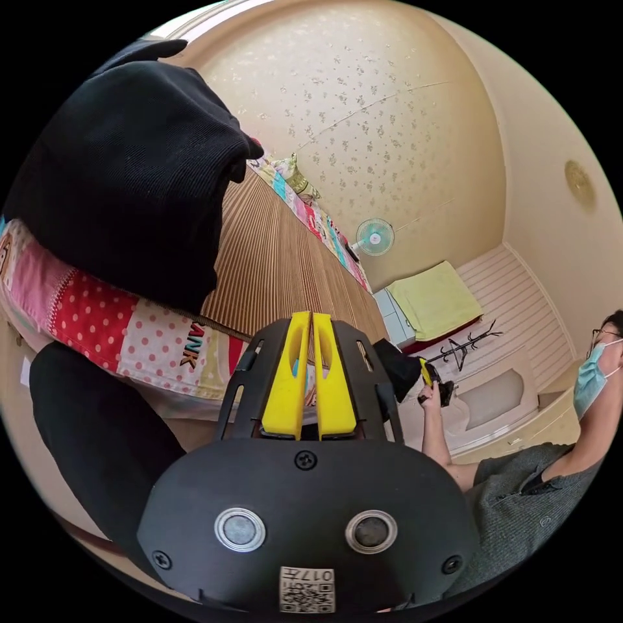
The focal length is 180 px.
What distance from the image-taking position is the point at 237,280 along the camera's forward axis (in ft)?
1.359

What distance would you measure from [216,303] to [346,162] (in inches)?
77.83

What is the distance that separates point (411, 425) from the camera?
2352 millimetres

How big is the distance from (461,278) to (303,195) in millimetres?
3079

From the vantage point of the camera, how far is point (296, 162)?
140.0 cm

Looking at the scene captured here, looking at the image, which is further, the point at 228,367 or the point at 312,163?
the point at 312,163

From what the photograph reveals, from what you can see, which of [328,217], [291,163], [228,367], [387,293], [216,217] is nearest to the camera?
[216,217]

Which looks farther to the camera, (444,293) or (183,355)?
(444,293)

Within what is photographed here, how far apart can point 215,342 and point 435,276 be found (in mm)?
3317

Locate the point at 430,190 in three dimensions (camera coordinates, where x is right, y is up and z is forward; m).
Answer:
(1.471, 1.611, 1.686)

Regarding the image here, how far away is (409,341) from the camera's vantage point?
8.279 feet

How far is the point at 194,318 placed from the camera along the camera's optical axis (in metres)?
0.280

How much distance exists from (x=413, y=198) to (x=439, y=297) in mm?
1550

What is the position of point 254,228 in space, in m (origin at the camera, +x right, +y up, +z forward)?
(-0.210, 0.315, 0.580)

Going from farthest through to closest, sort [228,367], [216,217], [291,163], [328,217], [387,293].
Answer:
1. [387,293]
2. [328,217]
3. [291,163]
4. [228,367]
5. [216,217]

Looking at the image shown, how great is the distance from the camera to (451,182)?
5.055ft

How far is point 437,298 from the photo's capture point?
8.247 feet

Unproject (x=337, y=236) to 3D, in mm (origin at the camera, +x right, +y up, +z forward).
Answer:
(250, 879, 1849)

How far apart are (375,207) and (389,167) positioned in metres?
0.521

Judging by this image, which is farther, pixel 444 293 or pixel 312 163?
pixel 444 293

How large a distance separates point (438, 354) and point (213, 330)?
10.083 feet

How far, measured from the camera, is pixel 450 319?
232.5 centimetres

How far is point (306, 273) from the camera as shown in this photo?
2.574 feet
